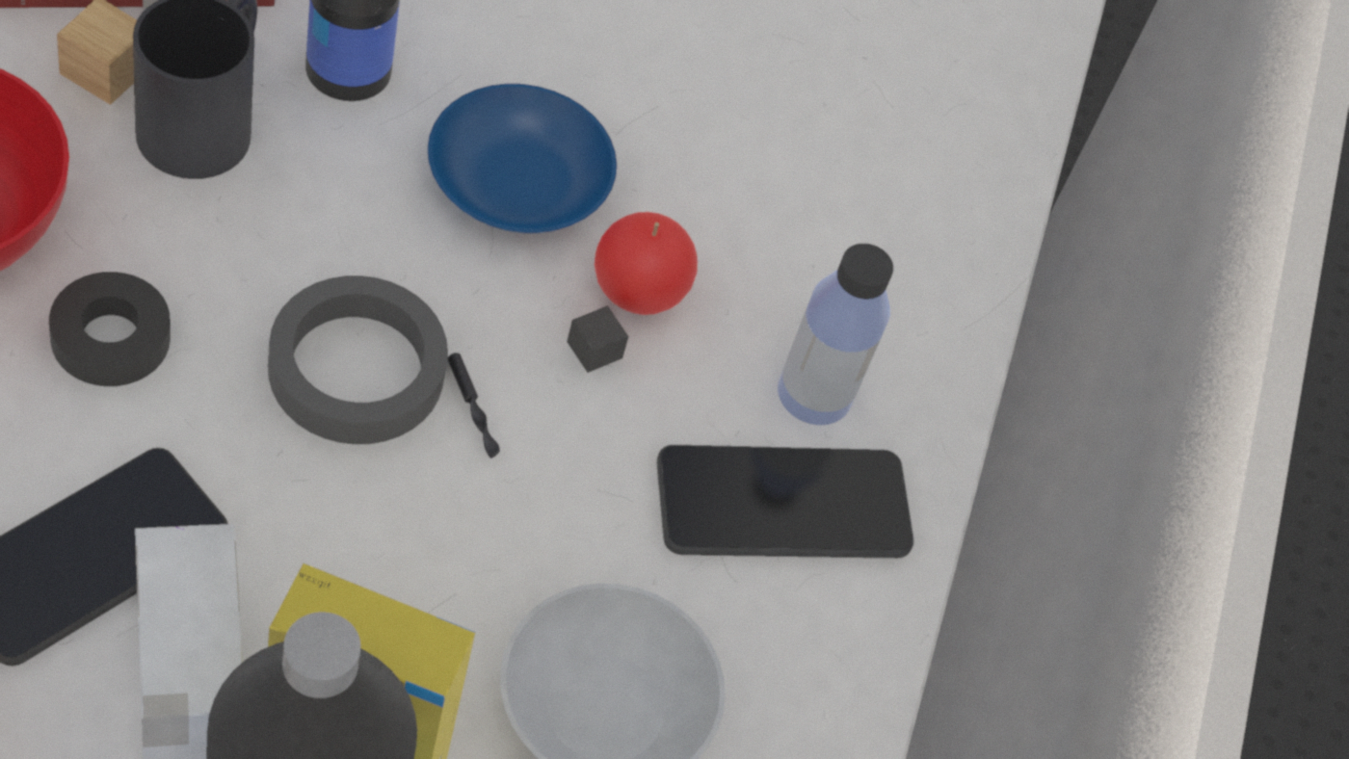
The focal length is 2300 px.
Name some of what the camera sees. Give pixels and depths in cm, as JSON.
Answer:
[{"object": "phone", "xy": [783, 502], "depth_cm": 134.5}]

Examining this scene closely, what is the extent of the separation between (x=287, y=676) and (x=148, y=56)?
596 millimetres

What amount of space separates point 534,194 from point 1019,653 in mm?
470

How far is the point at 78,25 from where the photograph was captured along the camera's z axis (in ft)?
4.624

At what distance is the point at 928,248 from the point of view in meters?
1.482

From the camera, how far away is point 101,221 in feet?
4.529

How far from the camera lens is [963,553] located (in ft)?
6.855

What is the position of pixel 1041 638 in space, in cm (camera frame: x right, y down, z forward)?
(24.3, 17.2, 152.7)

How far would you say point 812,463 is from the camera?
136.4 centimetres

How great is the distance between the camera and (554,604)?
4.117 feet

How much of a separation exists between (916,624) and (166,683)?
0.432 metres

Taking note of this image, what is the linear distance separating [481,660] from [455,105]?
14.82 inches

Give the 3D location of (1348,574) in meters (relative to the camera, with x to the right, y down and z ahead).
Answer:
(0.659, 0.191, 2.250)

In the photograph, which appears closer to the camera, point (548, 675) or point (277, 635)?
point (277, 635)

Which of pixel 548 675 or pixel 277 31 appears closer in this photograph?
pixel 548 675

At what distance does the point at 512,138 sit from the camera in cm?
146.7

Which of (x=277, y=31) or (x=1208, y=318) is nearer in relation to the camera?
(x=1208, y=318)

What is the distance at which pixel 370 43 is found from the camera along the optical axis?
142.4 centimetres
